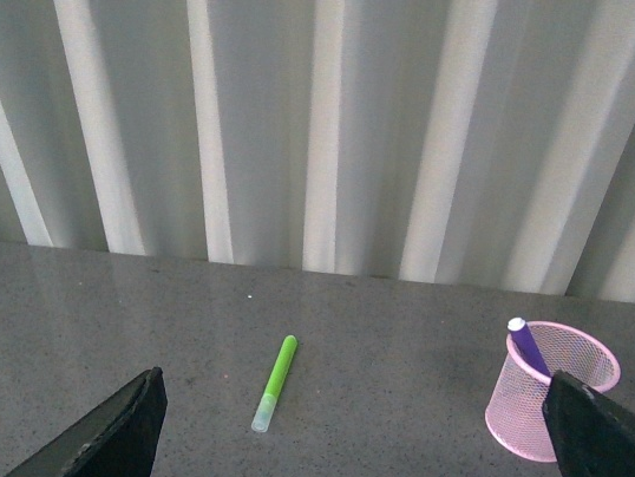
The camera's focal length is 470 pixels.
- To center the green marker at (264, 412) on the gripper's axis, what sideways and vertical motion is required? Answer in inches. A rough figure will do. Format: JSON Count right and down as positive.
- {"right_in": -2, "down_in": 10}
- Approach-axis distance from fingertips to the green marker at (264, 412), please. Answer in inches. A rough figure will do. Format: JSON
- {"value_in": 10}
